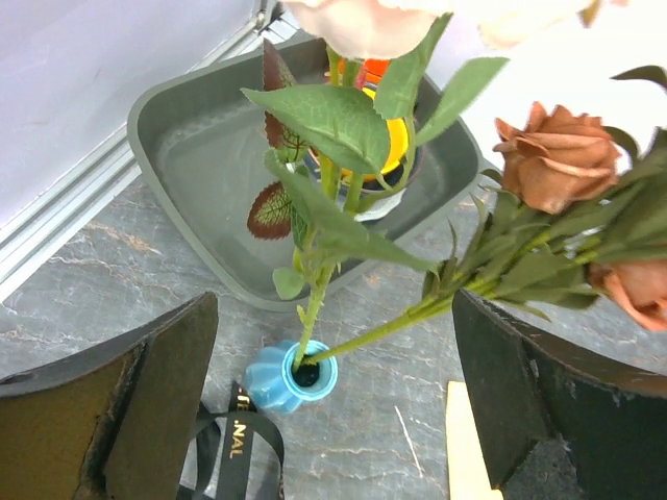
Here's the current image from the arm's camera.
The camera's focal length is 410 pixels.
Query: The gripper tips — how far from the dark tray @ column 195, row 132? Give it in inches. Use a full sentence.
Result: The distance from the fingertips to the dark tray @ column 195, row 132 is 14.2 inches.
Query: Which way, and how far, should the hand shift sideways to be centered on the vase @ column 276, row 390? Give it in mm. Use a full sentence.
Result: Measured left/right from the fingertips, the vase @ column 276, row 390 sits 43 millimeters to the left.
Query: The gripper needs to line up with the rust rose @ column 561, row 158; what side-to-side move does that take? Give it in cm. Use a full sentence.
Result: The left-right offset of the rust rose @ column 561, row 158 with respect to the end effector is 8.5 centimeters to the right.
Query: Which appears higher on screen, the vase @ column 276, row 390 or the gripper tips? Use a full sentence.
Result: In the image, the gripper tips appear higher than the vase @ column 276, row 390.
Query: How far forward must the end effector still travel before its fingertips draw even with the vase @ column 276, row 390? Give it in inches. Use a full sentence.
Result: Depth-wise, along the approach, the vase @ column 276, row 390 lies in front of the fingers by 1.1 inches.
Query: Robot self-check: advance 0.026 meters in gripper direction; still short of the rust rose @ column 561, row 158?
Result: yes
